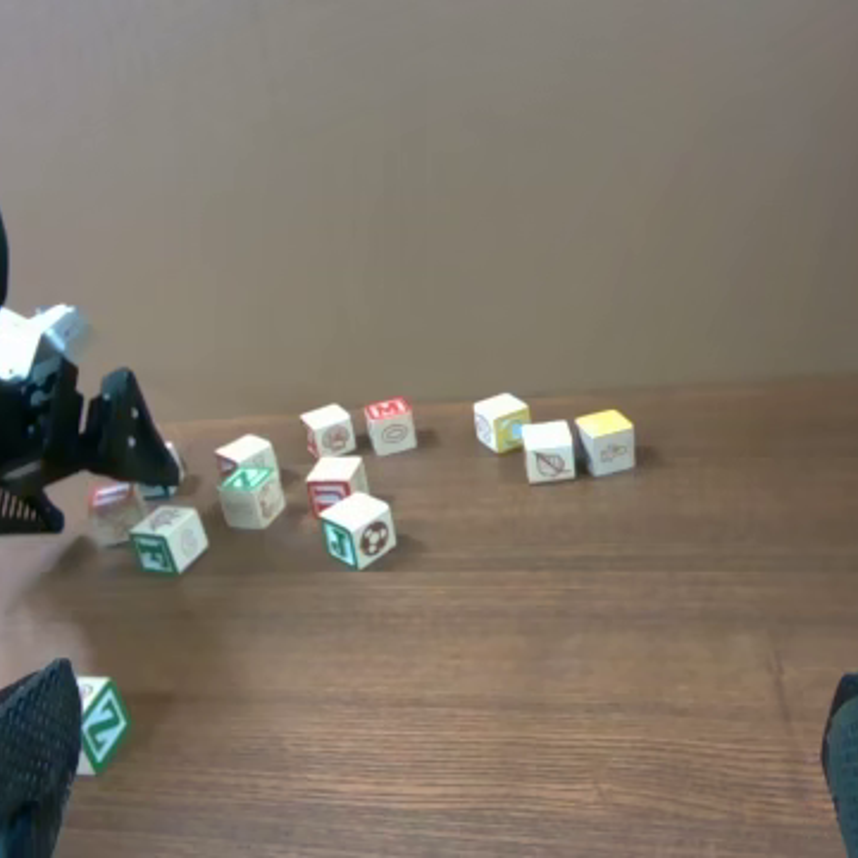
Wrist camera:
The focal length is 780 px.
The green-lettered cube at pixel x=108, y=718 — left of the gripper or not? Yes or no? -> Yes
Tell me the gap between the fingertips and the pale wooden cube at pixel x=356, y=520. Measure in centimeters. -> 35.2 cm
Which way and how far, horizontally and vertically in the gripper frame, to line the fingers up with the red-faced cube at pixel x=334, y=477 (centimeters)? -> Left 7.7 cm, down 16.1 cm
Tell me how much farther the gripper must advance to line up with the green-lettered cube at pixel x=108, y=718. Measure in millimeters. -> 182 mm
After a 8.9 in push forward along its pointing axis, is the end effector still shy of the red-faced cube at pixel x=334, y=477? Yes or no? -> Yes
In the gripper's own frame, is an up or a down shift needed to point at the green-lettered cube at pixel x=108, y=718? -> Down
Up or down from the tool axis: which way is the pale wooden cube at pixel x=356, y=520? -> Down
